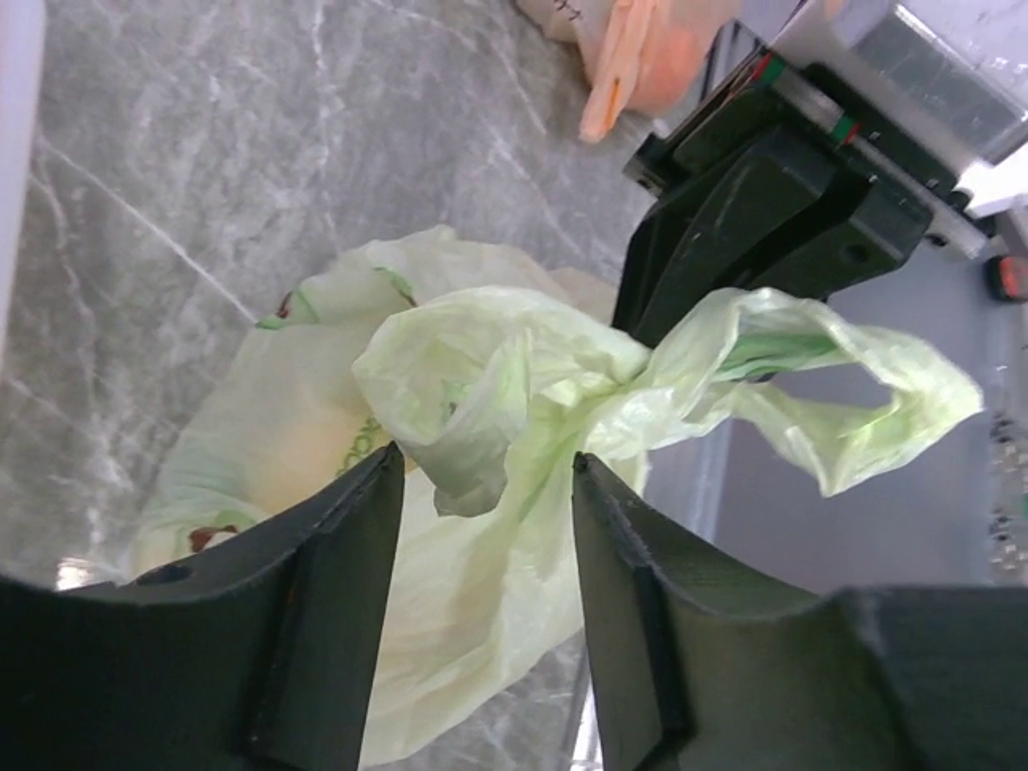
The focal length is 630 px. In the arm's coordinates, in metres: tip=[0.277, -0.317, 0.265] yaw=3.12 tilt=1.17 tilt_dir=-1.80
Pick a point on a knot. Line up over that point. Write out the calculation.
Knot: at (619, 395)
Where the gripper would land: (486, 464)
Gap right in the picture ≈ 0.053 m
Gap up in the picture ≈ 0.027 m
Picture right, in the arm's axes = (cos(yaw), sin(yaw)) = (cos(3.12), sin(3.12)) = (-1.000, 0.022)
Picture up, in the arm's axes = (-sin(yaw), cos(yaw)) = (-0.022, -1.000)
Move = gap right × picture right + gap up × picture up = 0.053 × (-1.000, 0.022) + 0.027 × (-0.022, -1.000) = (-0.054, -0.026) m
New position = tip + move = (0.277, -0.317) + (-0.054, -0.026) = (0.223, -0.343) m
Length of the move = √((-0.054)² + (-0.026)²) = 0.060 m
Lined up before the move (within 0.02 m)? 0.060 ≥ 0.02, so no
